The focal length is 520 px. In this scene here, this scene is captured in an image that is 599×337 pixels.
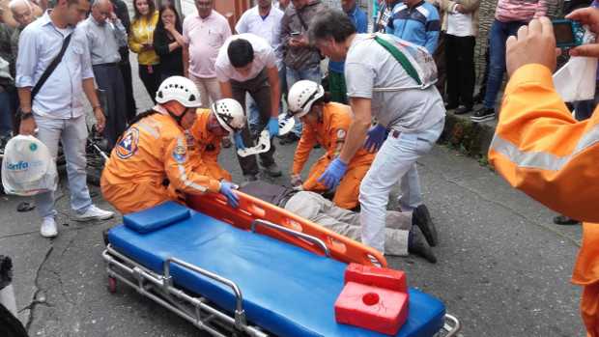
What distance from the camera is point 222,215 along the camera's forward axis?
3889 mm

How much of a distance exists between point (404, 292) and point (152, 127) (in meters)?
2.21

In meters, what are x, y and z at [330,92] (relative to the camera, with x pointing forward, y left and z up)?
(6.45, -0.39, 0.95)

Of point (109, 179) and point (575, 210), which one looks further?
point (109, 179)

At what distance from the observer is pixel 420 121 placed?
11.1 feet

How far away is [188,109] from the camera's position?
3865mm

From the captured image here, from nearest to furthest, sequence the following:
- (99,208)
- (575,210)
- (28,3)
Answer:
(575,210), (99,208), (28,3)

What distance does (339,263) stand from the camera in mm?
2934

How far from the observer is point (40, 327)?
3275 millimetres

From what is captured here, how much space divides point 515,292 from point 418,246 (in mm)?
722

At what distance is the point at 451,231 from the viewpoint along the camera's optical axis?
4.32 m

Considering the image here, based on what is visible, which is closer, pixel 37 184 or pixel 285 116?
pixel 37 184

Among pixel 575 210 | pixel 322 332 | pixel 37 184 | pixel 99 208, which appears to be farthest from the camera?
pixel 99 208

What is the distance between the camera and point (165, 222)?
340cm

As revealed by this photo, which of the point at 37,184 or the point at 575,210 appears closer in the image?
the point at 575,210

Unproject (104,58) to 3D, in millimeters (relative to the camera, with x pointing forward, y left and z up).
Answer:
(5805, 2193, 1241)

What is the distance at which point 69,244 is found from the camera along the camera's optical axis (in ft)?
14.2

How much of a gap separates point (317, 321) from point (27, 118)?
10.2ft

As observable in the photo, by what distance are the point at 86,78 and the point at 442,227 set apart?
11.0 ft

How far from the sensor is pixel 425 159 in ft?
19.6

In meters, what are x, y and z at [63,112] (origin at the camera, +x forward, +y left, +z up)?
(4.27, 1.96, 0.46)

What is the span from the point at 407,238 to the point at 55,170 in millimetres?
2868

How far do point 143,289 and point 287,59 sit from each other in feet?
12.7
